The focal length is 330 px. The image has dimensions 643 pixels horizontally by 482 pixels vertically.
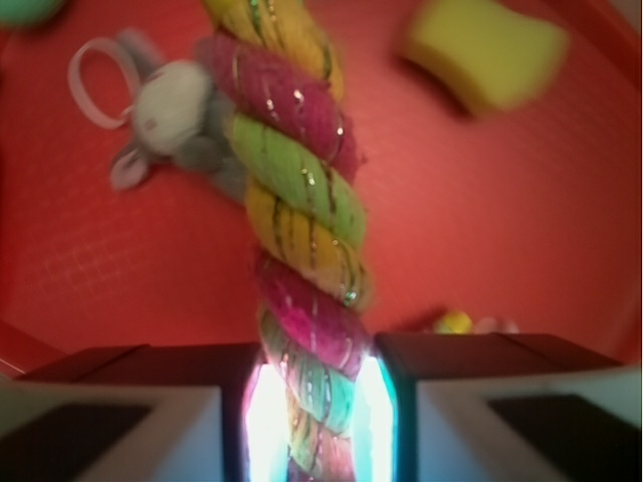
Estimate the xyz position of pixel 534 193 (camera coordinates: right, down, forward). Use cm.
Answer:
(11.5, -2.6, 16.0)

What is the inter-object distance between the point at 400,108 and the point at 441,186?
41 millimetres

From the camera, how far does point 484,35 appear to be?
0.405ft

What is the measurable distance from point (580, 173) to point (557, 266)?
0.164ft

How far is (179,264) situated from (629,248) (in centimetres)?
24.6

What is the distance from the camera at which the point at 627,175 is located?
16.1 cm

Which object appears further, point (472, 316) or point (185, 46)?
point (472, 316)

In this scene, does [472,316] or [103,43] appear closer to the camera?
[103,43]

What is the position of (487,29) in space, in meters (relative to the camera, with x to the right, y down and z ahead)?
(0.072, -0.086, 0.123)

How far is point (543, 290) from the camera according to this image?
172mm

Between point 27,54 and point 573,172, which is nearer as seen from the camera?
point 27,54

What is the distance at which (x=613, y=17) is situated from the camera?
0.13 m

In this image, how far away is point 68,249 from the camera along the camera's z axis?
0.15m

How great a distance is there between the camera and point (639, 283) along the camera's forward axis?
17.7 centimetres

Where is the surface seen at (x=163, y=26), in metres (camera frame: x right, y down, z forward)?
(-0.060, -0.093, 0.133)

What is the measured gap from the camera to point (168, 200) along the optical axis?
0.495ft

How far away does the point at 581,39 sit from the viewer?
0.14 metres

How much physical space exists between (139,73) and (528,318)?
0.747 feet

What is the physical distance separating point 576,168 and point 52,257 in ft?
0.87

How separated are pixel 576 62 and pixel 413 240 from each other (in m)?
0.12

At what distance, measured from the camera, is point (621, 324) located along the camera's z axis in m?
0.18
